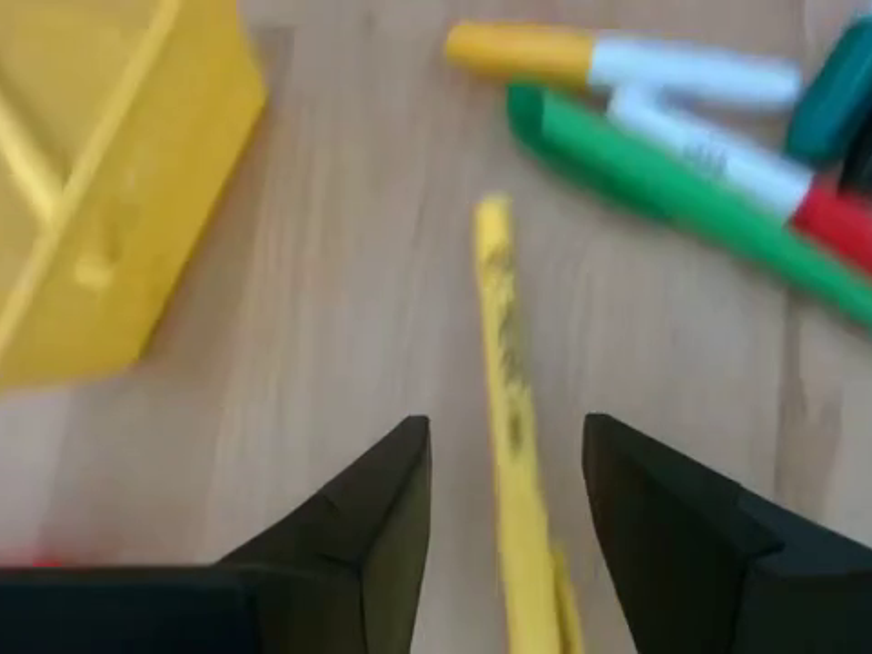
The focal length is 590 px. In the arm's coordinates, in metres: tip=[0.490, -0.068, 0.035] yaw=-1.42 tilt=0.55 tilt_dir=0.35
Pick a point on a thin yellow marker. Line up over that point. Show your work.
Thin yellow marker: at (498, 346)
Spot straight below the gripper: (503, 438)
Gap right in the picture: about -0.001 m
Gap up in the picture: about 0.022 m
Picture right, in the arm's axes = (cos(yaw), sin(yaw)) = (cos(-1.42), sin(-1.42)) = (0.150, -0.989)
Picture up, in the arm's axes = (-sin(yaw), cos(yaw)) = (0.989, 0.150)
Move = gap right * picture right + gap up * picture up = -0.001 * (0.150, -0.989) + 0.022 * (0.989, 0.150) = (0.022, 0.004) m
New position = tip + move = (0.490, -0.068) + (0.022, 0.004) = (0.512, -0.064) m
Length of the move = sqrt(0.022^2 + 0.004^2) = 0.022 m
Lined up to begin with (within 0.02 m)? 0.022 >= 0.02, so no
